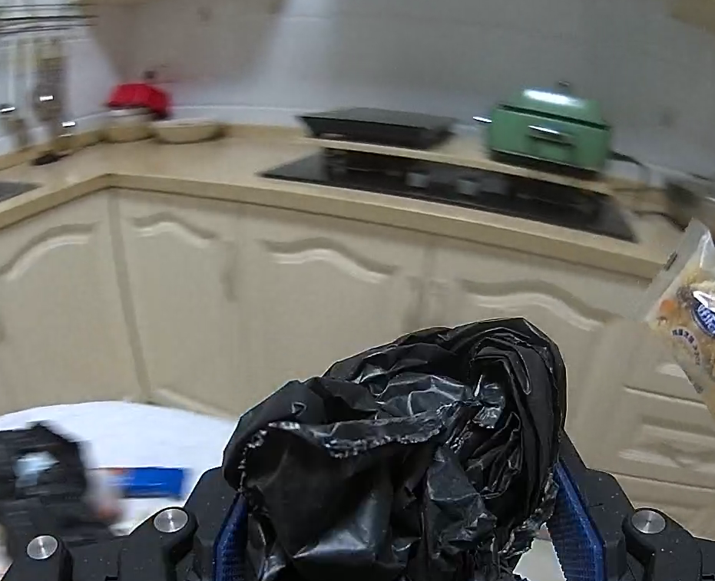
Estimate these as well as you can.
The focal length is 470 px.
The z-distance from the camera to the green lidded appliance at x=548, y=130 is 86 cm.
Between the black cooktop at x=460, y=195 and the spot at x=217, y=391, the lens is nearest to the black cooktop at x=460, y=195.
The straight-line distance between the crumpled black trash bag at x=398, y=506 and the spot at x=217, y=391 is 132 cm.
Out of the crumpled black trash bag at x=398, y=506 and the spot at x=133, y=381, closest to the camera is the crumpled black trash bag at x=398, y=506.
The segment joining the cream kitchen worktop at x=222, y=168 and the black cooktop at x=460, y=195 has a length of 56 cm.
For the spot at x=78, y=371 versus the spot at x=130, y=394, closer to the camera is the spot at x=78, y=371.
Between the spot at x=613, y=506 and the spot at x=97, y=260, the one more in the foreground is the spot at x=613, y=506.
